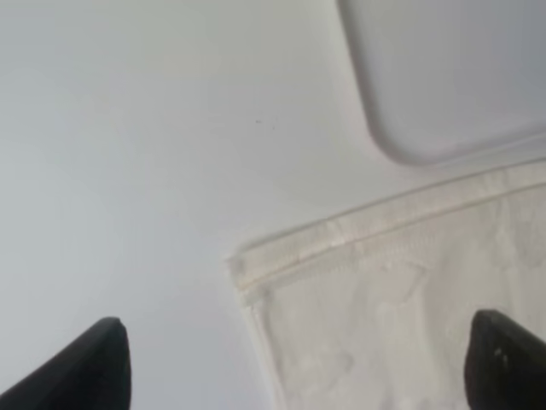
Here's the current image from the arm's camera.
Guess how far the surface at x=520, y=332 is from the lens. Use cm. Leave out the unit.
9.2
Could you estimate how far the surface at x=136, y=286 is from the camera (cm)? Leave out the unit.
30.1
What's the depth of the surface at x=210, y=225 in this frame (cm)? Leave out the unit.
29.8
